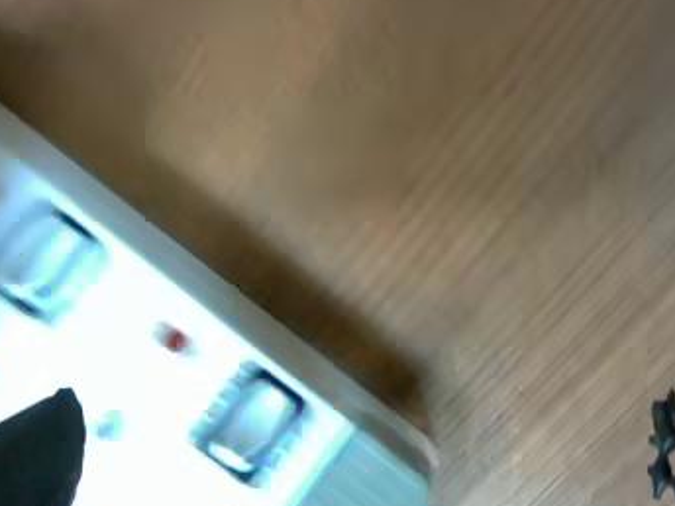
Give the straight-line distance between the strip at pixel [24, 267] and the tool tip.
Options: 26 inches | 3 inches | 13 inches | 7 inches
3 inches
